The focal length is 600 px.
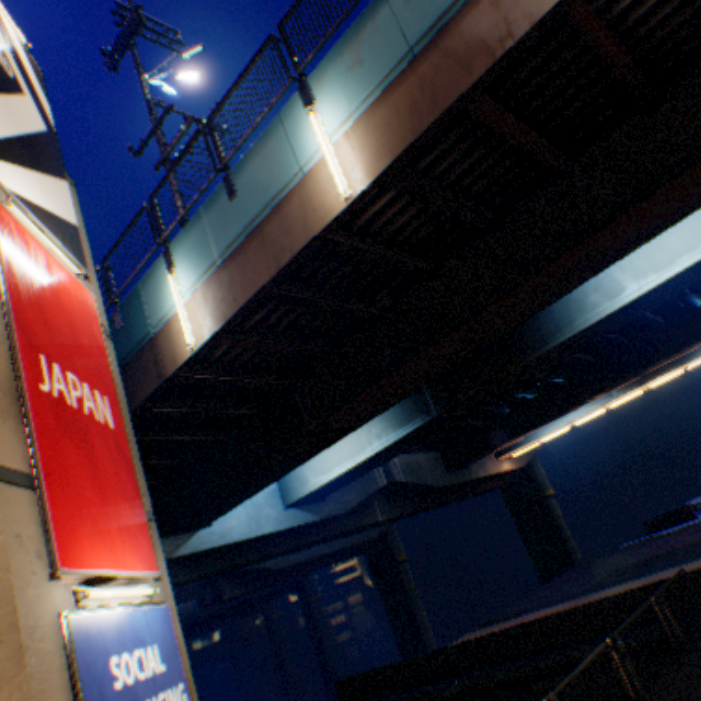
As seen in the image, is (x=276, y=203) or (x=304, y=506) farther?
(x=304, y=506)

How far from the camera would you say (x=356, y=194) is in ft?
32.0

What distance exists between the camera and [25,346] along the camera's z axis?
677cm

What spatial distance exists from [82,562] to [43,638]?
1.02 meters

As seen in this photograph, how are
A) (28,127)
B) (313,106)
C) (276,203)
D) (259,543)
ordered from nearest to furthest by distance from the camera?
(28,127), (313,106), (276,203), (259,543)

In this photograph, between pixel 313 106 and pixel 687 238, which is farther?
pixel 687 238

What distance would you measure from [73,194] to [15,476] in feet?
21.3

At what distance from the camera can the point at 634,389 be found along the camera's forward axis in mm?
30359

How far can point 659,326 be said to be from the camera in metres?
24.4

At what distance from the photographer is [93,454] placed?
748 cm

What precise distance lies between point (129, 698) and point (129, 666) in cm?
32

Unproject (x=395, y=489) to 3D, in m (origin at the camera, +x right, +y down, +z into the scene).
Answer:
(2.55, 7.22, 30.60)

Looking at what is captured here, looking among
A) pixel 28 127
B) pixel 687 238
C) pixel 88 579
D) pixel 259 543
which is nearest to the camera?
pixel 88 579

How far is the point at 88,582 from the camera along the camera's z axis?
6.92 m

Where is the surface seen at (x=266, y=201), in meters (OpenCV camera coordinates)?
(-1.42, -2.73, 11.32)

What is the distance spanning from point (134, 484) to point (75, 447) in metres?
1.57

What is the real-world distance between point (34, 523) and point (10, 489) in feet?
1.32

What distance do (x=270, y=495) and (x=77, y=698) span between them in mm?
19351

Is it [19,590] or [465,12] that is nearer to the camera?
[19,590]

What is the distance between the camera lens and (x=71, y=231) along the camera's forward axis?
32.0ft

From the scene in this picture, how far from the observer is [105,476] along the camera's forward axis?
7561 millimetres

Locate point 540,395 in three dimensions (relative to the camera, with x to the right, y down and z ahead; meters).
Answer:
(9.62, 2.23, 28.54)

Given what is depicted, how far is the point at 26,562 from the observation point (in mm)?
5459
